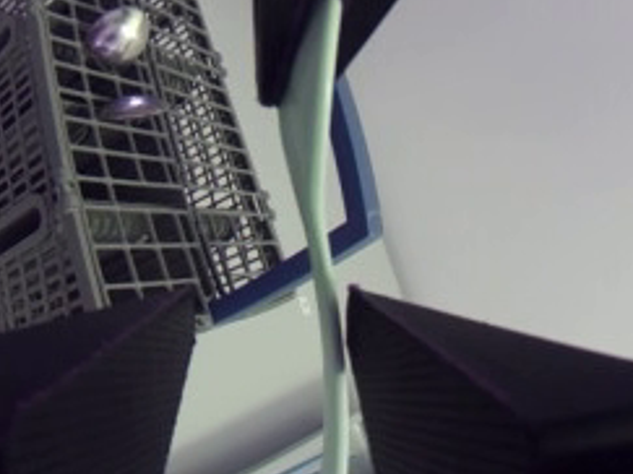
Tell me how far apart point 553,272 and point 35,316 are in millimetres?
649

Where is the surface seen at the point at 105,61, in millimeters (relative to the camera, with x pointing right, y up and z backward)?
(-103, 84, -266)

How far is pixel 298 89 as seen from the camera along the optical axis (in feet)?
0.297

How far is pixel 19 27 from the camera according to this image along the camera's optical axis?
0.823 feet

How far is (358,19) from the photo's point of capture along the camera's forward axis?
0.086m

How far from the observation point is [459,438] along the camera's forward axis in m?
0.075

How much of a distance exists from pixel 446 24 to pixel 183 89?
59.9cm

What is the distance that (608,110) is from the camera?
695 mm

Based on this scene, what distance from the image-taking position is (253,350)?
0.492 m

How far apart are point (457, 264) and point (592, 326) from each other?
206 millimetres

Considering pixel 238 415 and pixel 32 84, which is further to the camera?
pixel 238 415

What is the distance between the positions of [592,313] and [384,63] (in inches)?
18.51

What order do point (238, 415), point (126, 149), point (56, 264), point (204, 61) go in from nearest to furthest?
point (56, 264)
point (126, 149)
point (204, 61)
point (238, 415)

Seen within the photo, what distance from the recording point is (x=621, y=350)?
67.9 centimetres

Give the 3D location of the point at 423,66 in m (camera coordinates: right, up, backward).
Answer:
(0.158, 0.244, -0.827)

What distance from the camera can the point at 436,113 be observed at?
0.816 metres

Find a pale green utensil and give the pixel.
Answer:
(311, 201)

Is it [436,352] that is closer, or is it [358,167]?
[436,352]
